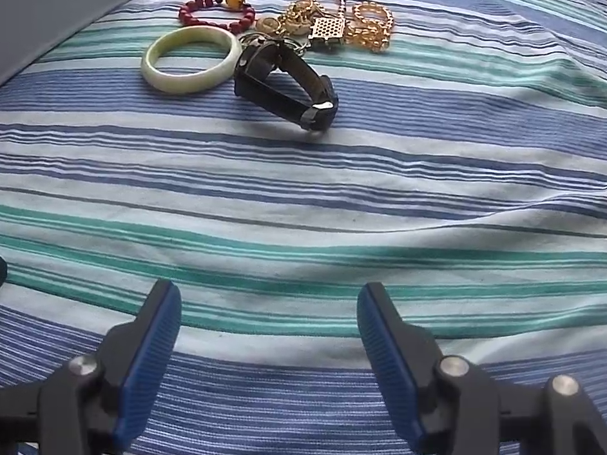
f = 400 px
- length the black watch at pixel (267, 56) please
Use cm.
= 7.0
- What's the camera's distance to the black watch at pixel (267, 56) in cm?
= 25.7
